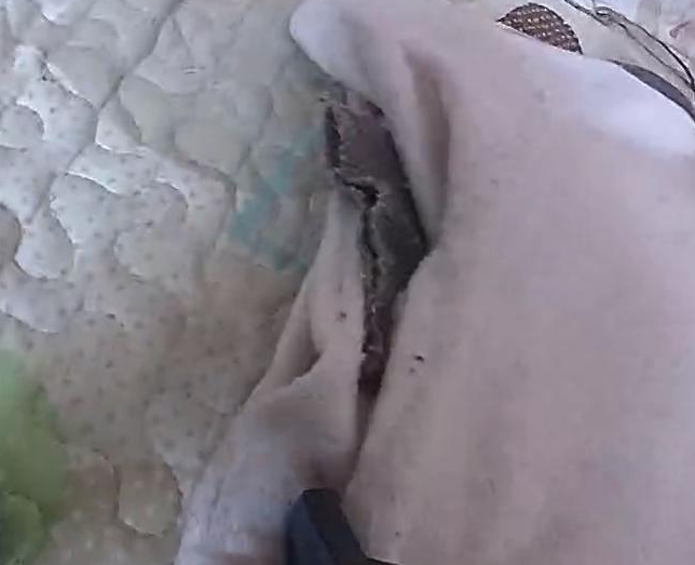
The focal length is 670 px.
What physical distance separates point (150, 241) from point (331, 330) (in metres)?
0.054

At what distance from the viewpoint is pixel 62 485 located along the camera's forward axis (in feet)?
0.385

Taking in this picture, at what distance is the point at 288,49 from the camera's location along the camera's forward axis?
0.768ft

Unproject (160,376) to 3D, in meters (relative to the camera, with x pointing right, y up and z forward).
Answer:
(-0.042, -0.021, 0.143)

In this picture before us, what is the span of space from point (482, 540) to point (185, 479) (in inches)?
2.56

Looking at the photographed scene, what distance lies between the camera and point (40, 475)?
116 millimetres

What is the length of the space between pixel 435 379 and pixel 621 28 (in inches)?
15.21

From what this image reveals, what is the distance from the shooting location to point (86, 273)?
146 millimetres

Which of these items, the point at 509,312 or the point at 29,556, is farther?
the point at 509,312

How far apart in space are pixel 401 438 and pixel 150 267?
0.242 ft

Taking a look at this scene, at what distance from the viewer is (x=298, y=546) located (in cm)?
11.1

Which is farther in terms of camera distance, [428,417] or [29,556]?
[428,417]

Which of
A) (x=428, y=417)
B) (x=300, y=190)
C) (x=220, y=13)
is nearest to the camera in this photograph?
(x=428, y=417)

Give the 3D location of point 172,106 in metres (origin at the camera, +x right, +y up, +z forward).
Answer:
(-0.050, 0.053, 0.189)

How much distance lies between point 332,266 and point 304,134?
0.251 ft

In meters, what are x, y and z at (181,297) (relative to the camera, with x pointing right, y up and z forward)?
(-0.040, -0.004, 0.157)

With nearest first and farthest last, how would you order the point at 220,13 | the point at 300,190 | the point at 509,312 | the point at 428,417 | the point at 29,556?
the point at 29,556
the point at 428,417
the point at 509,312
the point at 300,190
the point at 220,13

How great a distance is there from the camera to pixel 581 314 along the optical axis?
0.166 metres

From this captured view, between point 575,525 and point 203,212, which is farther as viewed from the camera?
point 203,212

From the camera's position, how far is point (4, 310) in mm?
129

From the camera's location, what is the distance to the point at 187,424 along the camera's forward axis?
14.0 cm

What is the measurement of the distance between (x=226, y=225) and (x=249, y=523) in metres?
0.088

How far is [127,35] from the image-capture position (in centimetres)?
19.2
